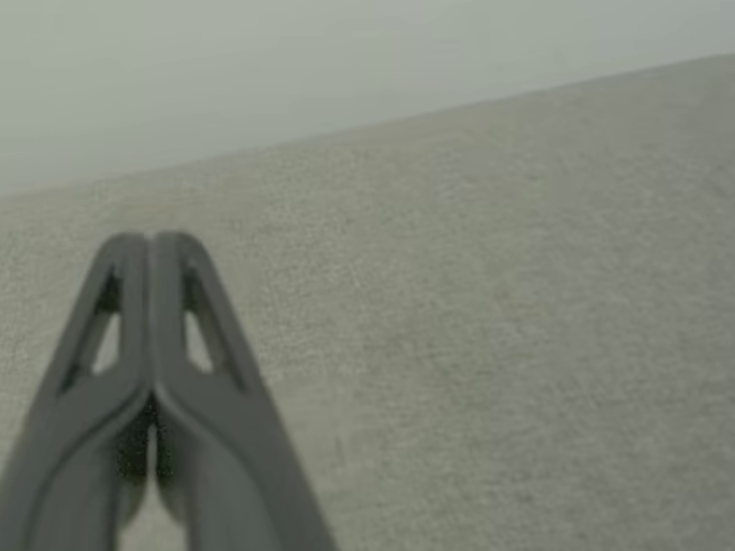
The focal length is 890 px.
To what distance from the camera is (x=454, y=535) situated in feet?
0.818

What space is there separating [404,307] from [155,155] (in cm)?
37.5

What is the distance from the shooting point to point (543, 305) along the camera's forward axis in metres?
0.326

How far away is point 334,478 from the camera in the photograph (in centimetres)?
26.7

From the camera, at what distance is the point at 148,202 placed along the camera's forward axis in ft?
1.407

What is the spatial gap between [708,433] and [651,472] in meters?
0.022

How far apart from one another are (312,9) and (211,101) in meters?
0.097

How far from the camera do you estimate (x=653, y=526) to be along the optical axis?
25.2 cm

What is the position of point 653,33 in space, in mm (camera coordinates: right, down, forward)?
(194, -171, 674)

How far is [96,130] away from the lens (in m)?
0.628

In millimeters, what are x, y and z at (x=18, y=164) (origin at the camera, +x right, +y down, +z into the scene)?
(-261, -83, 630)

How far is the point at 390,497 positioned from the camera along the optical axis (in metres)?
0.261

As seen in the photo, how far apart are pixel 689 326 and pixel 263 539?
0.265 metres

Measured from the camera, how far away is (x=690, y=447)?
0.271m

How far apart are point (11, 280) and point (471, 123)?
0.241 meters

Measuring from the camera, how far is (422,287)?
33.9 cm

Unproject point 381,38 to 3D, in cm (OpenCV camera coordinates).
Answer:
(0.8, -16.8, 63.7)
